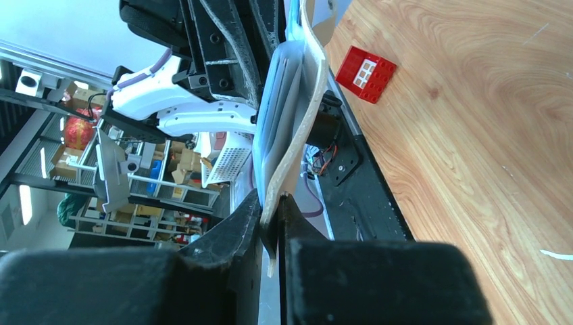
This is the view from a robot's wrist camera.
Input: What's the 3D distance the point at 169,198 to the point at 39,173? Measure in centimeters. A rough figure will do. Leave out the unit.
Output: 180
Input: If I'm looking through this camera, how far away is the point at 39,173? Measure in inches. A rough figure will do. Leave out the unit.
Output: 159
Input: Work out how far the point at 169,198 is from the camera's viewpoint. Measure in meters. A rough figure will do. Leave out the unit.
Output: 4.30
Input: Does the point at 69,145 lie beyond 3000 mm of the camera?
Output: Yes
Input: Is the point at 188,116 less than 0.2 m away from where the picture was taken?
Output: No
